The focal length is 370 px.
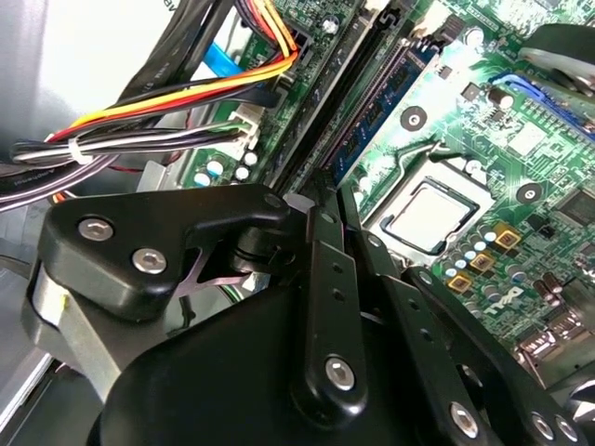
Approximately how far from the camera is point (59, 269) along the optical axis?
0.071 metres

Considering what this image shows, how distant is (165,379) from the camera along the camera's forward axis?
58 millimetres

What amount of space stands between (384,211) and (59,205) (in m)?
0.149

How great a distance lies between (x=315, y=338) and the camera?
0.229ft

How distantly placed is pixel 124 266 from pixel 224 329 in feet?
0.075

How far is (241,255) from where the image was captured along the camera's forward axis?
0.370ft

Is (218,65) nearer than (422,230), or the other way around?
(218,65)

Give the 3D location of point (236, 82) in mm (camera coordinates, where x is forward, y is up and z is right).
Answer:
(120, 45, -20)

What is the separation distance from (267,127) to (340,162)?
38 millimetres

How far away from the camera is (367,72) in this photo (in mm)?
154

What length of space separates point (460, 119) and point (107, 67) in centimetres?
17.0

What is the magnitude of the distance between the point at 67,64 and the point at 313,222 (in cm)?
15.4

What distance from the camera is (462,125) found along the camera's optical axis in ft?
0.552

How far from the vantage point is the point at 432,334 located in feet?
0.289

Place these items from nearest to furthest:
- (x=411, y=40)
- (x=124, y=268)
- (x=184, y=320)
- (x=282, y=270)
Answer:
(x=124, y=268) < (x=282, y=270) < (x=411, y=40) < (x=184, y=320)

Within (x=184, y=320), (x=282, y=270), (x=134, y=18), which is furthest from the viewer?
(x=184, y=320)

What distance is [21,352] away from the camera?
0.566ft

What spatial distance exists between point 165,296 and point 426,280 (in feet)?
0.282

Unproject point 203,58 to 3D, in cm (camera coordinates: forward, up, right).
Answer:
(11.6, 5.2, -3.0)

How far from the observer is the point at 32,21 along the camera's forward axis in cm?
17.1

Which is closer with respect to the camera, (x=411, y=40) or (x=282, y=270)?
(x=282, y=270)

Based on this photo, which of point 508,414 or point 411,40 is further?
point 411,40

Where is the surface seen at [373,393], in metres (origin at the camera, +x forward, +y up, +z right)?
(0.073, -0.035, 0.015)
